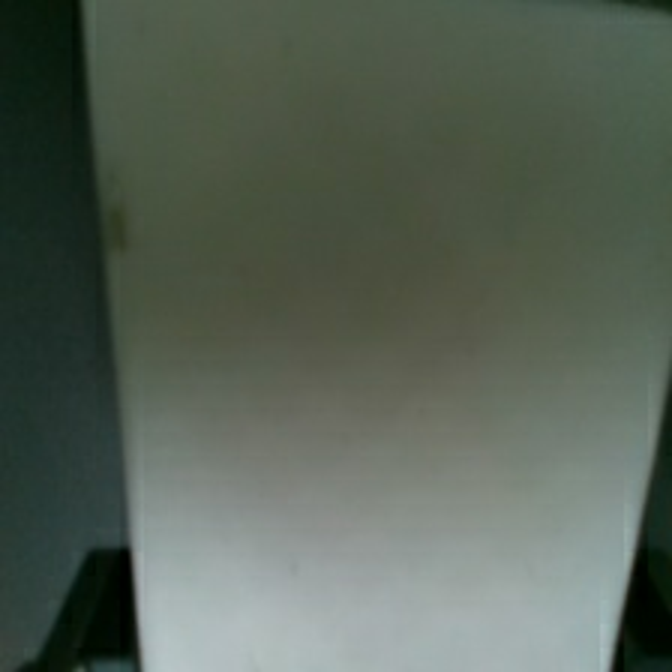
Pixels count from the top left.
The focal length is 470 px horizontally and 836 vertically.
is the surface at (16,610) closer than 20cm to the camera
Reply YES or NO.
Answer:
YES.
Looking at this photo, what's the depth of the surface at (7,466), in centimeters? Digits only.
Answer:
9.3
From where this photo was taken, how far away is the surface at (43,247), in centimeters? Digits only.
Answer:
8.3
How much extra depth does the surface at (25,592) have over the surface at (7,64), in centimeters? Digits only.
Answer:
2.4
